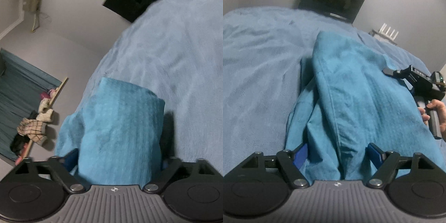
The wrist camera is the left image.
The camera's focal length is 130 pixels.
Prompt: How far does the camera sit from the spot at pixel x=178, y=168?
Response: Somewhere near 7.2 cm.

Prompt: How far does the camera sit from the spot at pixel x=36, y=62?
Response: Somewhere near 195.1 cm.

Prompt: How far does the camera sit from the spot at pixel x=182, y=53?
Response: Somewhere near 19.3 cm.

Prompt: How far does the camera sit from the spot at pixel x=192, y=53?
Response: Somewhere near 17.4 cm.

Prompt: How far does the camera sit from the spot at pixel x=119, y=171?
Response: Somewhere near 9.1 cm.

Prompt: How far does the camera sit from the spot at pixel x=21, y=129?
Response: Somewhere near 171.1 cm.

